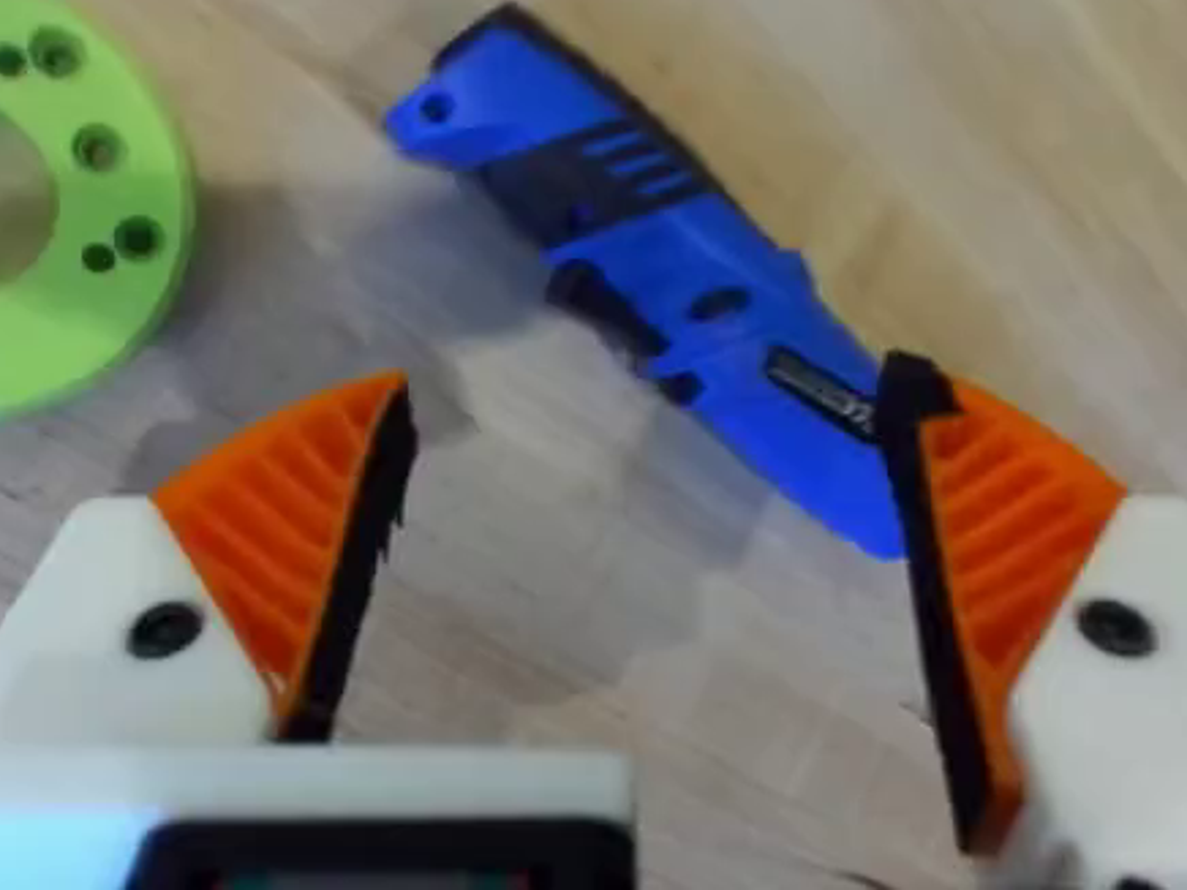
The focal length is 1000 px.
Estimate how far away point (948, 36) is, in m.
0.331
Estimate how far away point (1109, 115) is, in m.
0.370
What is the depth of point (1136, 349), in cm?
38.8
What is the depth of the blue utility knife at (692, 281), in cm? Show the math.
True size: about 4.7 cm
Opposite edges: (627, 350), (751, 220)
Size in pixels = sqrt((751 - 627)^2 + (350 - 220)^2) = 180 px
Distance from the camera = focal length * true size / size in pixels = 1000 * 4.7 / 180 = 26.1 cm
